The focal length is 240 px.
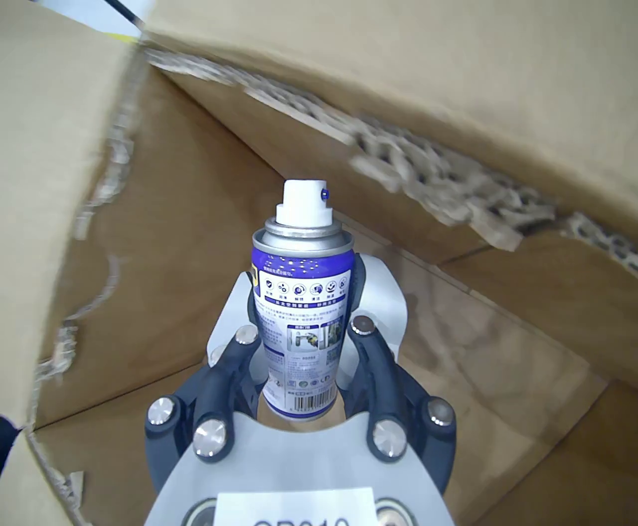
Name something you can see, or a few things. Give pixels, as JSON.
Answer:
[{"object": "blue spray can", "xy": [300, 309]}, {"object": "cardboard walls", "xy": [164, 224]}]

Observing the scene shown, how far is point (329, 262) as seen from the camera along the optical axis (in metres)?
0.098

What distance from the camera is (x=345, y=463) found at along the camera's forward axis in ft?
0.197

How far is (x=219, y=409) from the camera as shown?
6.8cm

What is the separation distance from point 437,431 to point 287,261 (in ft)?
0.236

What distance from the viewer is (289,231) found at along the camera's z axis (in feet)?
0.317

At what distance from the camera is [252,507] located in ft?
0.172

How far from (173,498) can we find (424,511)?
0.197 ft

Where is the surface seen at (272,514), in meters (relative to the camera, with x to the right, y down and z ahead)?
(-0.008, 0.055, 0.052)

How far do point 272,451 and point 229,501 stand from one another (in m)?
0.014

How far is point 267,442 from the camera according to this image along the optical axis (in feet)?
0.206

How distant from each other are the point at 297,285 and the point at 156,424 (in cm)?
6.1

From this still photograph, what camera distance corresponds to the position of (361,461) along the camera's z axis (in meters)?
0.061

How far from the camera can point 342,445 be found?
0.206ft

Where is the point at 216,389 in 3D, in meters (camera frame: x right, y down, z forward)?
(-0.028, 0.038, 0.074)
